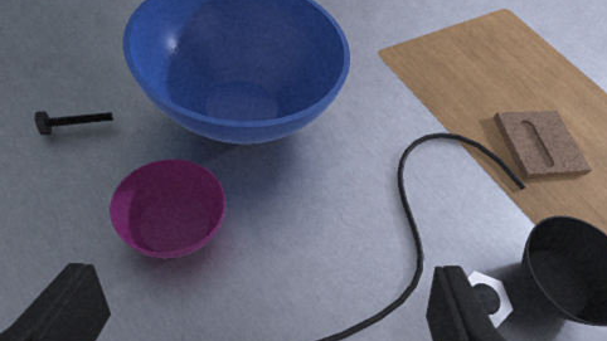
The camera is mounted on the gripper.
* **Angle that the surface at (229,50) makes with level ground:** 47°
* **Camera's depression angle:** 55°
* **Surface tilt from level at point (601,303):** 64°
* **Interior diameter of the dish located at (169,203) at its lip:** 76 mm
